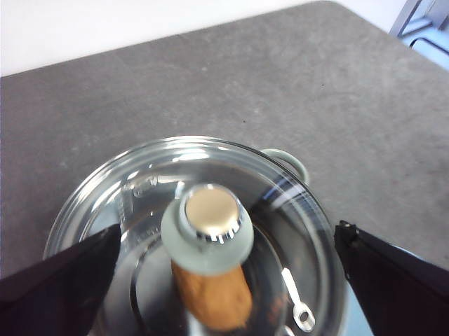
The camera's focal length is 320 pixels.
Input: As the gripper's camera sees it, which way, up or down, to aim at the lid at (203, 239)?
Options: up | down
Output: down
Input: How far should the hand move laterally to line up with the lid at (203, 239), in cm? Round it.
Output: left: 2 cm
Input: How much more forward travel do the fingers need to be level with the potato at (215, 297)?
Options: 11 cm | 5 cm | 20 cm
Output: 11 cm
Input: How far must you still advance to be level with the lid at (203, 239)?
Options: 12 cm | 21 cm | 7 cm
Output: 7 cm
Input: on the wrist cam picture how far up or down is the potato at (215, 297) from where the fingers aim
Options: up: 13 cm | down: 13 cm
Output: down: 13 cm
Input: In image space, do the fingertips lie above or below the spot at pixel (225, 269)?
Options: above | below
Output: above
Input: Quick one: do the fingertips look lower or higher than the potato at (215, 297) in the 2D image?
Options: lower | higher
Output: higher
